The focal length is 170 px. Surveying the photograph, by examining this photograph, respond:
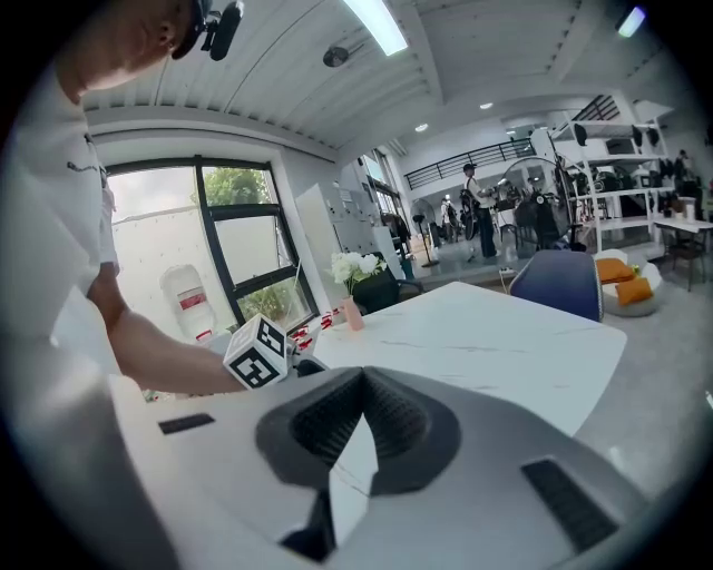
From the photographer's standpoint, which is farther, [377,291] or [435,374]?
[377,291]

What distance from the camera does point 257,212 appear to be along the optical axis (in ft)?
5.638

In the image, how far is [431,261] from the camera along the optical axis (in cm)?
365.0

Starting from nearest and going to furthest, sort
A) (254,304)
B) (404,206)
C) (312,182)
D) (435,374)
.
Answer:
(435,374), (254,304), (312,182), (404,206)

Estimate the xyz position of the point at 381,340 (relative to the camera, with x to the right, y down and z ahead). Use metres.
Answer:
(0.059, 0.182, 0.522)

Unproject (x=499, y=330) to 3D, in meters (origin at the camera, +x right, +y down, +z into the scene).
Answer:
(0.351, 0.120, 0.355)

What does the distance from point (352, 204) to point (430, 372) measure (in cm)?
214.7

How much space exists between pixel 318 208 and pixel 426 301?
5.002ft

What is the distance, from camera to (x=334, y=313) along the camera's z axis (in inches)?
72.04

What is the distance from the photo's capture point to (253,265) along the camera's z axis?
1718mm

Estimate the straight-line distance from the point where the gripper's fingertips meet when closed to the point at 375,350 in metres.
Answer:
0.399

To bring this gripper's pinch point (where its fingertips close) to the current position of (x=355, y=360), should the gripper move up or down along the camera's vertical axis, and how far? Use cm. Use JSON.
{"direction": "down", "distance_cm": 16.6}

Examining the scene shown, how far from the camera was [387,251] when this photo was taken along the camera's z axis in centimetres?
263.0

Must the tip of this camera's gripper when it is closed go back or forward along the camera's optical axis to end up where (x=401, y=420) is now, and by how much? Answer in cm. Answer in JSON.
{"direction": "back", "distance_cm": 3.7}

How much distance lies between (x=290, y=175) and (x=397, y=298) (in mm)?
1961

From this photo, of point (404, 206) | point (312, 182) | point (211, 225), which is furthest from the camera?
point (404, 206)

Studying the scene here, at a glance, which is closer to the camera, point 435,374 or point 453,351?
point 435,374

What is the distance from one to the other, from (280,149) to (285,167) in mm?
284

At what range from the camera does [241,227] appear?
5.229ft

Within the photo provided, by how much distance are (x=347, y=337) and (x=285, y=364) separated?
16.68 inches

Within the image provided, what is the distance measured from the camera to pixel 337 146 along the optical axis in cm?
243.4

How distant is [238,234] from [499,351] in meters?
2.215

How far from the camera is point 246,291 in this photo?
4.948 ft

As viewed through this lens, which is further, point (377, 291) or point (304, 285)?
point (304, 285)

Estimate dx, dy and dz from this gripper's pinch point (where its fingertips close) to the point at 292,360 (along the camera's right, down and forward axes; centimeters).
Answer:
(-11.3, 7.7, 15.3)

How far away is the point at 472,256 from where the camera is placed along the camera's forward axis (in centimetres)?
297.0

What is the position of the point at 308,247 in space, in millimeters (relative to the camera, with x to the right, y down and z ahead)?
(-663, -432, 1945)
